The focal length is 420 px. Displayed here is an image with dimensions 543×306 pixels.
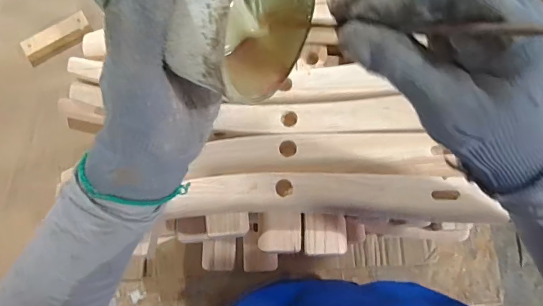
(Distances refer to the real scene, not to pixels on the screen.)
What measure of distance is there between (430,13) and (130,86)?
0.437ft

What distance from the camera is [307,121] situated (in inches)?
17.23

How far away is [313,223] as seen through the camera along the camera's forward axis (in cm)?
44.0

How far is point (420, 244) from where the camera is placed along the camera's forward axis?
24.65 inches

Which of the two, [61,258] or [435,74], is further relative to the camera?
[61,258]

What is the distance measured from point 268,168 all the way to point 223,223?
74 mm

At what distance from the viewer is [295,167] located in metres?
0.43

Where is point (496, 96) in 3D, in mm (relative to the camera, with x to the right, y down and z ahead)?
(97, -24, 180)

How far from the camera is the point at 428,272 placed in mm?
623

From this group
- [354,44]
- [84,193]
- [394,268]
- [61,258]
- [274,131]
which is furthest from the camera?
[394,268]

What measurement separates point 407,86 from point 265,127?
0.26 metres

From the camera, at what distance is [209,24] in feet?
0.56

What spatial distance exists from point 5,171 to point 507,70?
77.7cm

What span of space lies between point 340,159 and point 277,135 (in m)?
0.07

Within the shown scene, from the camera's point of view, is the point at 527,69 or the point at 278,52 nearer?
the point at 527,69

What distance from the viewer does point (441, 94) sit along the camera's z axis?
18.4 cm

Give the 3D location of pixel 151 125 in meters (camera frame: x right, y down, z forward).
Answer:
(-0.059, -0.014, 0.207)

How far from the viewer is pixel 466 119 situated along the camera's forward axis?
186mm

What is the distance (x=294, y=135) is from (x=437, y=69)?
0.832 feet

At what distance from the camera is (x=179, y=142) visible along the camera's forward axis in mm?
231

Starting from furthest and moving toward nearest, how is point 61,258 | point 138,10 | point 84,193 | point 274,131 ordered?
point 274,131 > point 61,258 > point 84,193 > point 138,10

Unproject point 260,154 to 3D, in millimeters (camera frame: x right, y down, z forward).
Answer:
(-12, 1, 431)

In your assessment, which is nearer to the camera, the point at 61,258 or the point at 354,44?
the point at 354,44
